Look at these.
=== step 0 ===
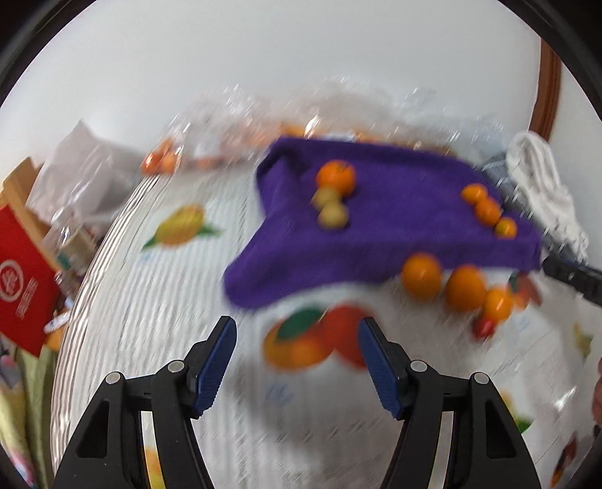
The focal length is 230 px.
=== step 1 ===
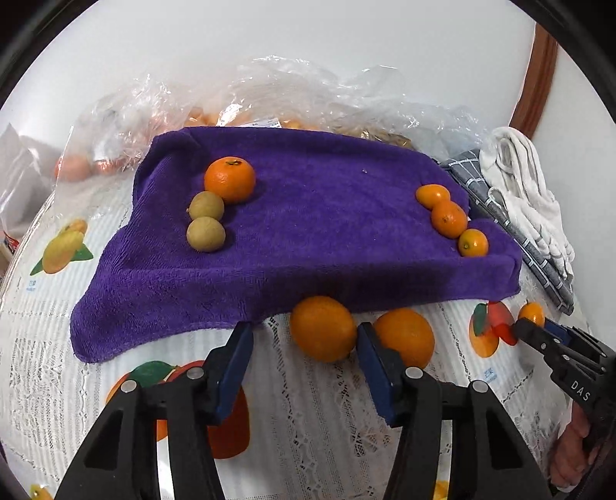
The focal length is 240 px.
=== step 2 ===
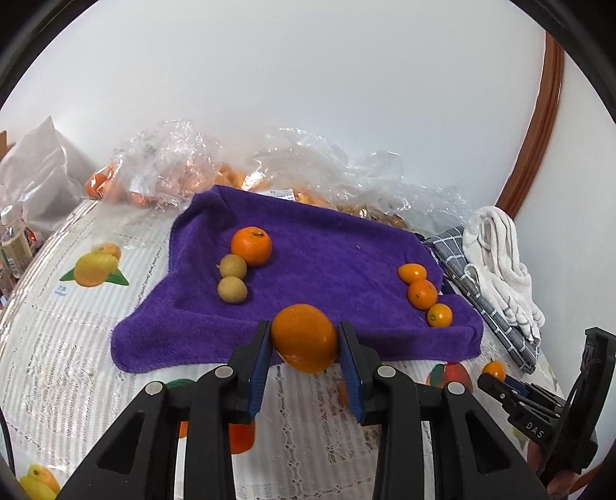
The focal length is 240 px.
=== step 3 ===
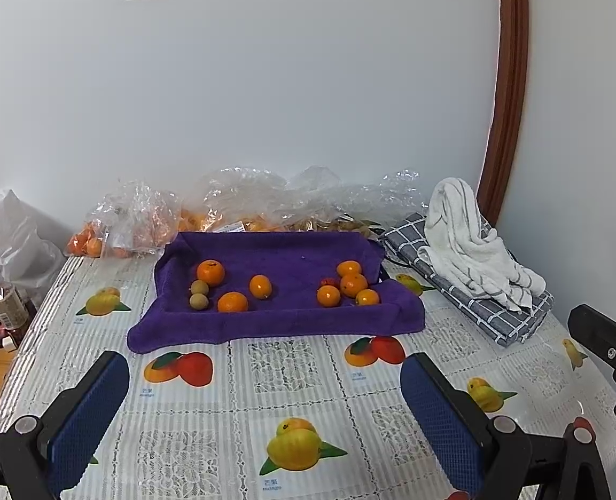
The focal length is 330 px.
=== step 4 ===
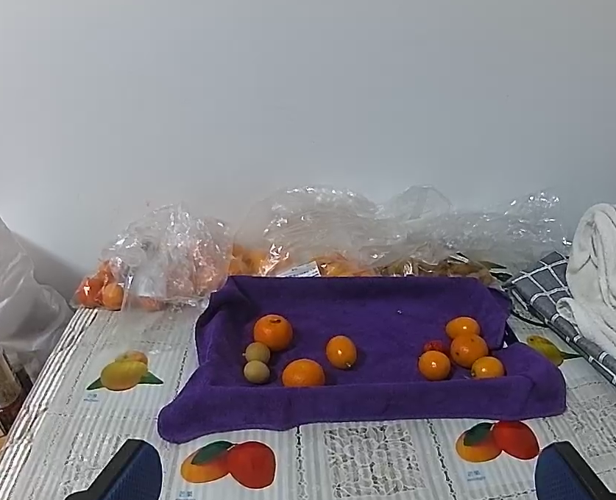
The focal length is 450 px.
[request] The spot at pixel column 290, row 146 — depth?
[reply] 0.634 m
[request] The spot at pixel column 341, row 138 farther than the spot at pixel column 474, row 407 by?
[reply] 0.240 m
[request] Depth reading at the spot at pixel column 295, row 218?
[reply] 0.617 m
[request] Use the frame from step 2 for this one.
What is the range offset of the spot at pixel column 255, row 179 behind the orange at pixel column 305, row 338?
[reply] 0.212 m
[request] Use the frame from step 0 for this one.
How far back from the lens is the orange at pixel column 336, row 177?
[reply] 0.222 m
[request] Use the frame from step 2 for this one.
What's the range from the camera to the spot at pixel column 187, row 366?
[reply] 0.147 m
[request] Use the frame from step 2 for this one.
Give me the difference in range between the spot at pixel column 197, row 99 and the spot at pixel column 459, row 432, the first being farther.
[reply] 0.252 m
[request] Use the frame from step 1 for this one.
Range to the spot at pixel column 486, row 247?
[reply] 0.179 m
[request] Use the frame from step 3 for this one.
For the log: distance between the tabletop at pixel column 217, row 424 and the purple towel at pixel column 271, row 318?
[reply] 0.149 m
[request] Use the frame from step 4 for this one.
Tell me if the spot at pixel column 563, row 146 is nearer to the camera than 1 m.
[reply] yes
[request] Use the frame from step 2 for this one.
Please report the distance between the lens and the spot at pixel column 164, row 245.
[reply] 0.229 m
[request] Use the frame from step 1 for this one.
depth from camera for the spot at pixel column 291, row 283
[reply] 0.113 m
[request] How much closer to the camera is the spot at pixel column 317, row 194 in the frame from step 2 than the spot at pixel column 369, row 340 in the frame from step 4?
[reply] 0.149 m
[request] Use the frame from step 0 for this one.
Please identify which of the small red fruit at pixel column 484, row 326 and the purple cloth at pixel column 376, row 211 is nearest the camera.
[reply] the small red fruit
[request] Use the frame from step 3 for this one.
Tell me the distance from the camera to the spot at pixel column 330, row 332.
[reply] 0.425 m
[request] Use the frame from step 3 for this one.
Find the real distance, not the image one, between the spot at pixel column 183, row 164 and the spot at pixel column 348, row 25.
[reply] 0.429 m
